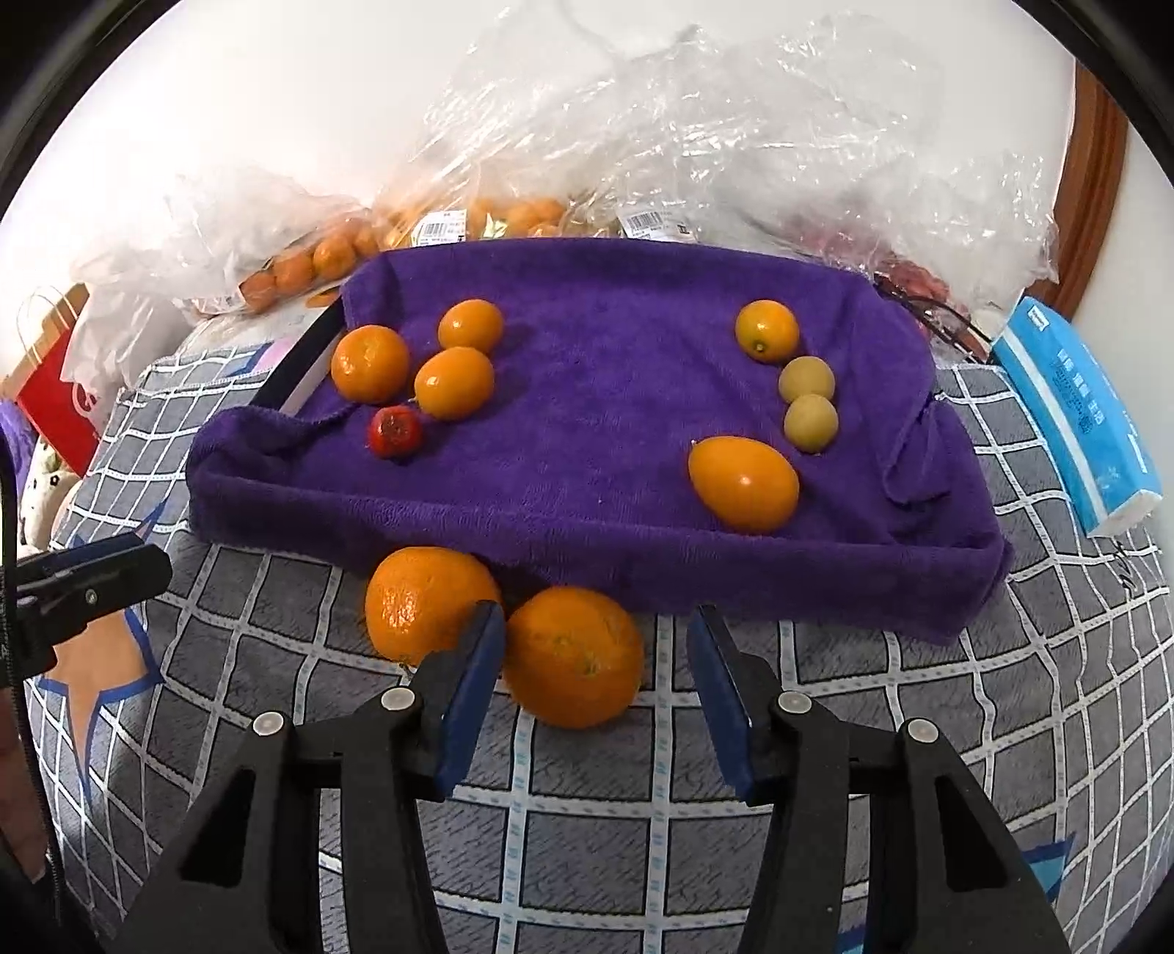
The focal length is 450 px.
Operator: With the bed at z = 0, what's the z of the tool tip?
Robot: about 1.6 cm
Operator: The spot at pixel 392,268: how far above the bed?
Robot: about 2.5 cm
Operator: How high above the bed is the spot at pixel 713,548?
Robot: about 3.3 cm
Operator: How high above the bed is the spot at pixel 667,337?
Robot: about 0.0 cm
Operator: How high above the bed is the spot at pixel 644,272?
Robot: about 1.6 cm
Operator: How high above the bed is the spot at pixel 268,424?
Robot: about 2.6 cm
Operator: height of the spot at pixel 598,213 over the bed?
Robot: about 3.7 cm
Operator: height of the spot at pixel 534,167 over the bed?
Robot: about 6.1 cm
